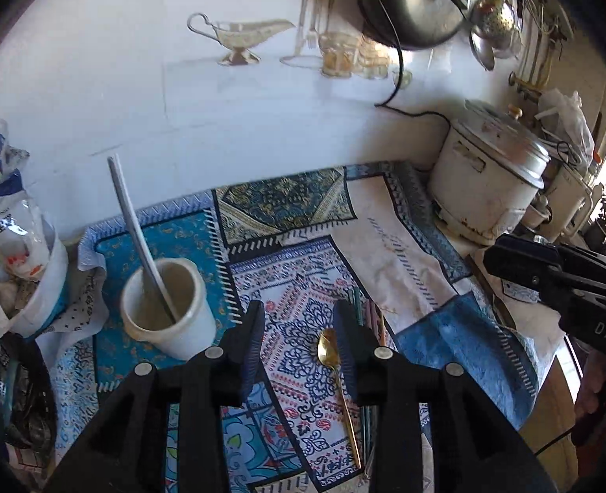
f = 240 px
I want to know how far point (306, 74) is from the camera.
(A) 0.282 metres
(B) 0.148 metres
A

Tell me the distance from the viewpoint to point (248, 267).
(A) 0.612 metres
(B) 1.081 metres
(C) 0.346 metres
C

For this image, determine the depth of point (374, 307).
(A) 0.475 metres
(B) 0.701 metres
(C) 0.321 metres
C

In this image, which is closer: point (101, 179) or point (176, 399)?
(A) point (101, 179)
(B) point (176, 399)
B

